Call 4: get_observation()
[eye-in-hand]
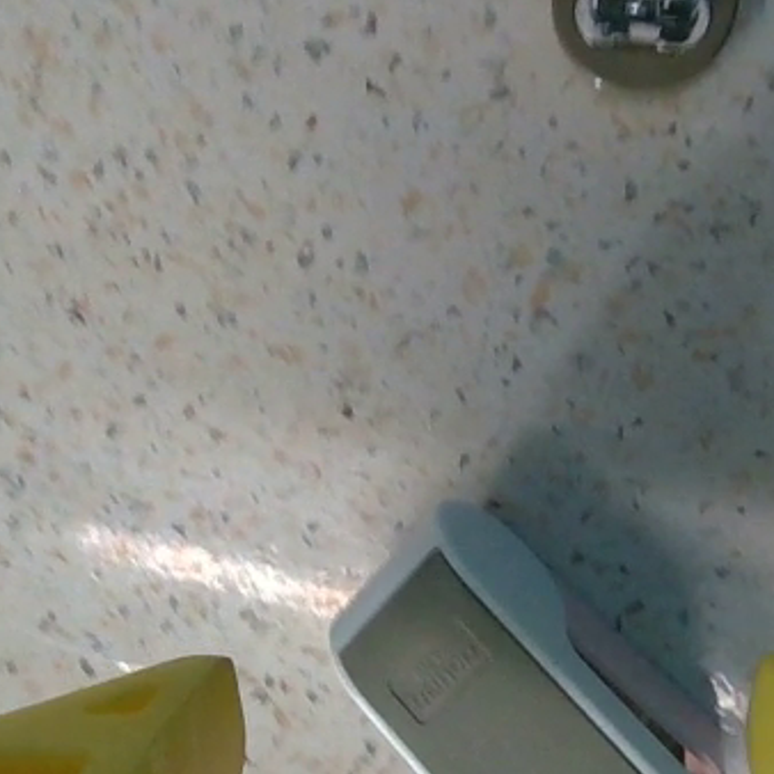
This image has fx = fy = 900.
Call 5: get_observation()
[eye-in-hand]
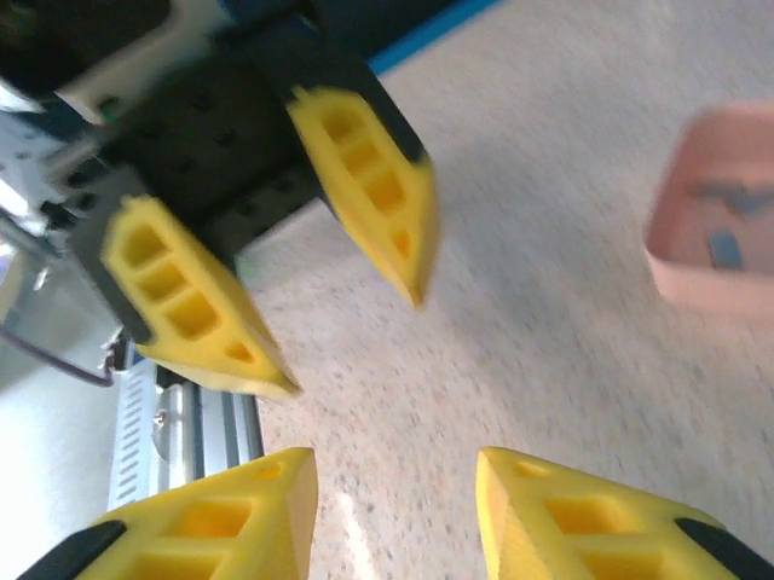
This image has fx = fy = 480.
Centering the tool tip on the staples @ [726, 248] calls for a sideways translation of 7.6 inches right.
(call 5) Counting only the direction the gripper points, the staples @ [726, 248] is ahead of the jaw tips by 7.4 inches.
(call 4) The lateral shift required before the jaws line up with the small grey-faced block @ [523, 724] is 0.2 inches right.
